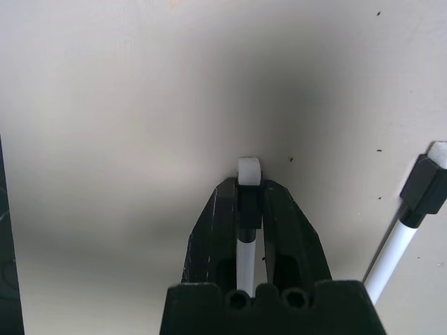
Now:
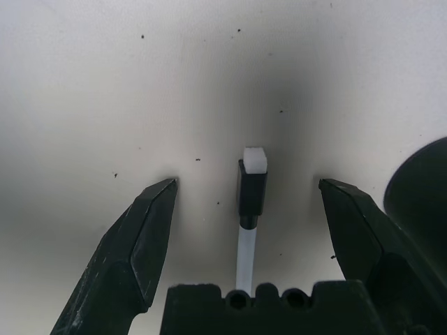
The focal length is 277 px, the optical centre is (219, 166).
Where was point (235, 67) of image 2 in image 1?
out of view
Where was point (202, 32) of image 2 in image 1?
out of view
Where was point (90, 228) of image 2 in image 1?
hidden
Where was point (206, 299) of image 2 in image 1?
on the gripper
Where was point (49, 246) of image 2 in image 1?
hidden
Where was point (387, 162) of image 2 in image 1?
out of view
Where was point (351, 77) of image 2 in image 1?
out of view
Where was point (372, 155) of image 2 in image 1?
out of view
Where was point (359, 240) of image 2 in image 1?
on the gripper
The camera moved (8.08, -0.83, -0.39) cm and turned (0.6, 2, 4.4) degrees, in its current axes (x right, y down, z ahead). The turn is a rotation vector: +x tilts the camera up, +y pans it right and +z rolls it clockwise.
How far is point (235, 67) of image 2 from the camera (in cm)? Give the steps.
In image 1: out of view, so can't triangulate
Depth by eye ≈ 9.9 cm
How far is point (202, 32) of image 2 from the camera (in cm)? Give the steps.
In image 1: out of view, so can't triangulate
Depth by eye ≈ 9.2 cm
